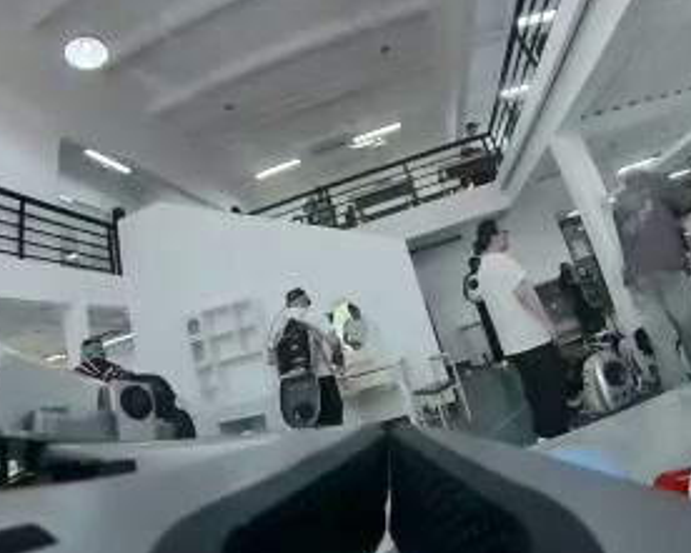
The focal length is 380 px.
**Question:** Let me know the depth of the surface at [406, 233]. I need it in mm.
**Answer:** 5566

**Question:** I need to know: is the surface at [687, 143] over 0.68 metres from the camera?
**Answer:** Yes

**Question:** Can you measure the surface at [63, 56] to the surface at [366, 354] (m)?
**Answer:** 5.975

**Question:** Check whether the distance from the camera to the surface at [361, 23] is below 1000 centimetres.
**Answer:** Yes

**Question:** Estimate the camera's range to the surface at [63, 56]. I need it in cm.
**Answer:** 442.5

